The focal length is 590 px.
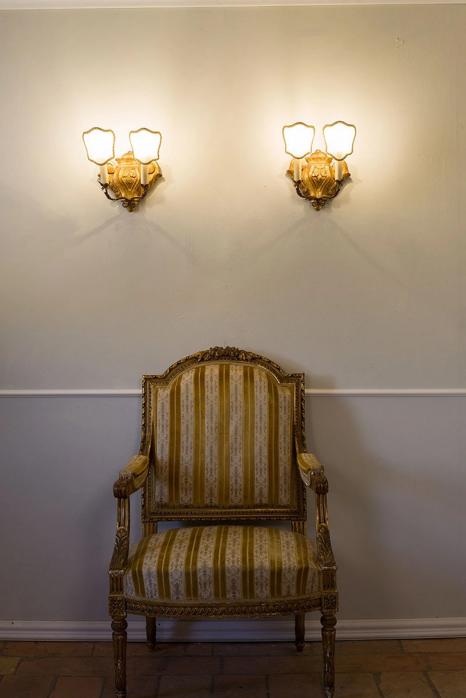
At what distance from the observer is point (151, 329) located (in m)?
2.51

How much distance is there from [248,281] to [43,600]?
1.62 meters

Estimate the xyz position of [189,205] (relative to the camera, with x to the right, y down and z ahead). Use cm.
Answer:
(-18, -61, 249)

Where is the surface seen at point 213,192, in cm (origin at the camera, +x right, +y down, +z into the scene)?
(-8, -66, 249)

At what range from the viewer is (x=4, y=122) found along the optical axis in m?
2.48

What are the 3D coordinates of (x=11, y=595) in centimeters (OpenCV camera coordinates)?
(-94, 105, 253)

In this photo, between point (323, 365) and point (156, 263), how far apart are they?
2.71 feet

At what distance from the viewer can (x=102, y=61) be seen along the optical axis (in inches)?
97.1

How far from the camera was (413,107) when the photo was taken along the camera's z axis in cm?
247

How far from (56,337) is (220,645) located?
1.45 metres

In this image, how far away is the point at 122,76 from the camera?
2465 mm

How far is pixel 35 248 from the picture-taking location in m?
2.51

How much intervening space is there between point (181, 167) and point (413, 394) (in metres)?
1.36

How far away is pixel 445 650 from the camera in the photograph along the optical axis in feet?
7.88

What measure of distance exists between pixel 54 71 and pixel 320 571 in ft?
7.26

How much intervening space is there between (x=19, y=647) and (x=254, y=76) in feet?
8.39

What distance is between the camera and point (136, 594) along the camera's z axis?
6.36 feet

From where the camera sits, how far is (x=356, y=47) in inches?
96.8
